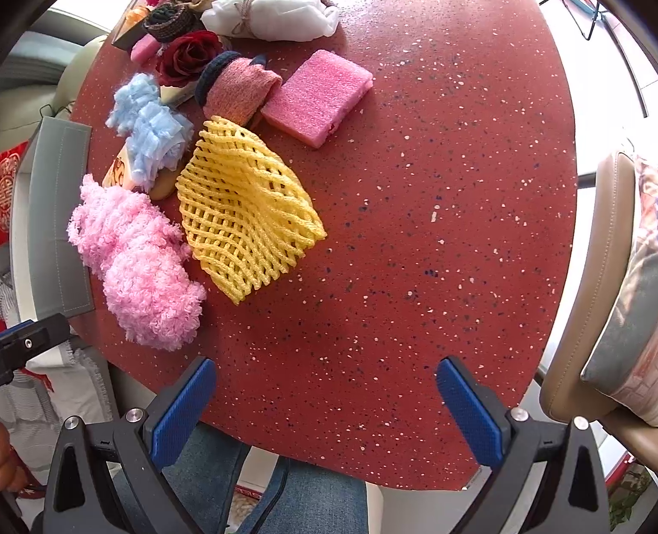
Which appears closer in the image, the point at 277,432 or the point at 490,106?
the point at 490,106

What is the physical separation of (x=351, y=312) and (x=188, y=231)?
137mm

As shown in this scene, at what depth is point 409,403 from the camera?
0.587 ft

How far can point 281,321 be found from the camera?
0.193m

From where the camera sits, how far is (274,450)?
211 millimetres

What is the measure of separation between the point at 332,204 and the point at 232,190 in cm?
7.2

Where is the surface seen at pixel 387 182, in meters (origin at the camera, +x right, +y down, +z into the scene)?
(0.039, -0.057, 0.168)

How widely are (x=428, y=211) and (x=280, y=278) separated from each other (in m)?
0.115

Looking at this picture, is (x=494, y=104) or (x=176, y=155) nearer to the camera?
(x=494, y=104)

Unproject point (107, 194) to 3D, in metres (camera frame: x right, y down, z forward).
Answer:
(-0.180, -0.063, 0.152)

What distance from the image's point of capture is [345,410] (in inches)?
7.54

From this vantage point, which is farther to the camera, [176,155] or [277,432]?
[277,432]

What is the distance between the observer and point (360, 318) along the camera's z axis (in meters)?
0.182

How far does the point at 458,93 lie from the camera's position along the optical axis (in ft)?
0.485

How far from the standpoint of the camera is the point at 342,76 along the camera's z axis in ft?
0.477

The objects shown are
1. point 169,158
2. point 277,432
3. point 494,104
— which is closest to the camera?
point 494,104

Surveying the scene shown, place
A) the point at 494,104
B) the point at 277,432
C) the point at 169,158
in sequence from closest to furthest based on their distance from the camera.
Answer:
the point at 494,104, the point at 169,158, the point at 277,432

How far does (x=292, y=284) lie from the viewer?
189 millimetres

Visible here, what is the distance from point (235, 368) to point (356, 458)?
13.9cm

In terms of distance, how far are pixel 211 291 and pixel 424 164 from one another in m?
0.192

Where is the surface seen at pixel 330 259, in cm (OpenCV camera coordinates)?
(0.1, -0.5, 18.2)

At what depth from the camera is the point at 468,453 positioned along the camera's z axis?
6.69 inches

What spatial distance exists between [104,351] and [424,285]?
40.7 cm
